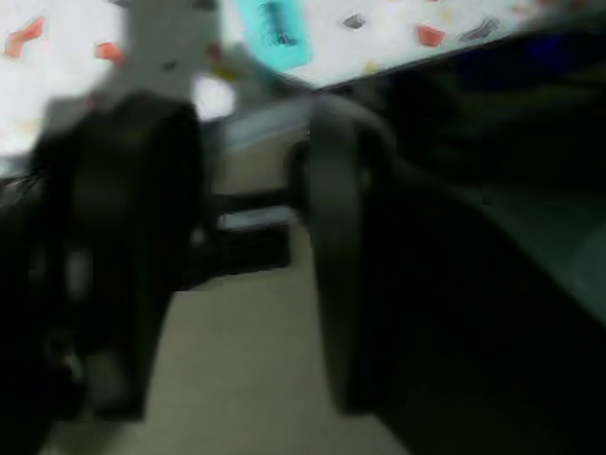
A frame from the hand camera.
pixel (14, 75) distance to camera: 26.3 cm.
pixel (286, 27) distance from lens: 28.9 cm.
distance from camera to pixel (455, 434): 8.0 cm.
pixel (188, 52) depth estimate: 28.6 cm.
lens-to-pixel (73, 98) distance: 27.2 cm.
